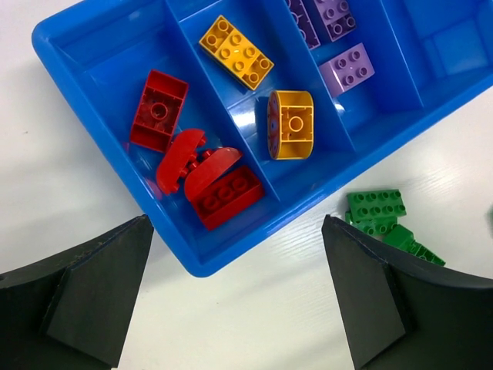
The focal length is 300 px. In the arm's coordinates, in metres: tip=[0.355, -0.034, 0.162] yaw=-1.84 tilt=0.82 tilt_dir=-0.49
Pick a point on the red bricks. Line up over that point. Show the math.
Red bricks: at (193, 170)
Going straight down, the gripper lands at: (209, 194)
Offset right in the image ≈ -0.015 m
Offset up in the image ≈ 0.023 m
Image right, in the arm's axes = (cos(yaw), sin(yaw)) = (cos(-1.84), sin(-1.84)) = (-0.266, -0.964)
Image up, in the arm's axes = (-sin(yaw), cos(yaw)) = (0.964, -0.266)
Move = offset right × image right + offset up × image up = -0.015 × (-0.266, -0.964) + 0.023 × (0.964, -0.266) = (0.026, 0.008) m
New position = tip + move = (0.355, -0.034) + (0.026, 0.008) = (0.381, -0.026) m
Length of the move = √(0.026² + 0.008²) = 0.027 m
Lined up before moving (within 0.02 m)? 0.027 ≥ 0.02, so no
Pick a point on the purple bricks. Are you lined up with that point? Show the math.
Purple bricks: at (347, 68)
Going straight down, the gripper lands at: (209, 194)
Offset right in the image ≈ 0.126 m
Offset up in the image ≈ 0.115 m
Image right, in the arm's axes = (cos(yaw), sin(yaw)) = (cos(-1.84), sin(-1.84)) = (-0.266, -0.964)
Image up, in the arm's axes = (-sin(yaw), cos(yaw)) = (0.964, -0.266)
Move = offset right × image right + offset up × image up = 0.126 × (-0.266, -0.964) + 0.115 × (0.964, -0.266) = (0.077, -0.152) m
New position = tip + move = (0.355, -0.034) + (0.077, -0.152) = (0.432, -0.186) m
Length of the move = √(0.077² + (-0.152)²) = 0.170 m
Lined up (within 0.02 m)? 0.170 ≥ 0.02, so no
